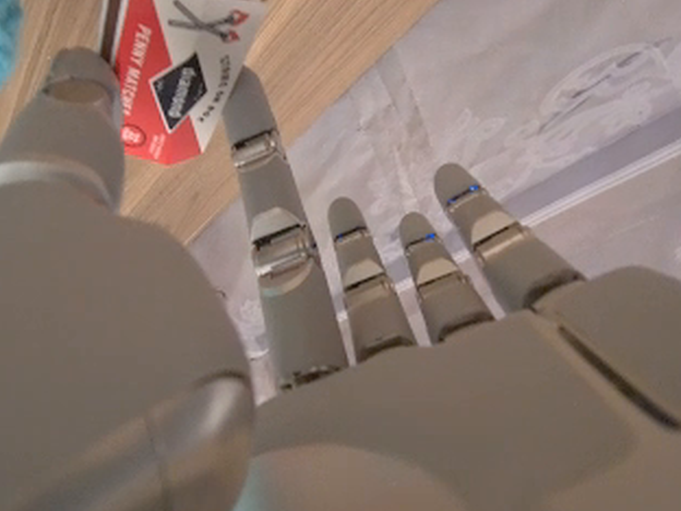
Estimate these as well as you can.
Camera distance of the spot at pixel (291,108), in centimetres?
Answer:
Depth: 49.3 cm.
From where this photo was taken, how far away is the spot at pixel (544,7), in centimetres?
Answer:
Roughly 39.7 cm from the viewpoint.
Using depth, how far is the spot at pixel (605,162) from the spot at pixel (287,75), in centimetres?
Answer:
Close to 27.0 cm.
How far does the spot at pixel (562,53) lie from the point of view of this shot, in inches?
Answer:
15.5 in or so.
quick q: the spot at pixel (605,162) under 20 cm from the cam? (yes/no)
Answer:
no
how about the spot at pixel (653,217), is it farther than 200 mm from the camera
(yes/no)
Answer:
yes
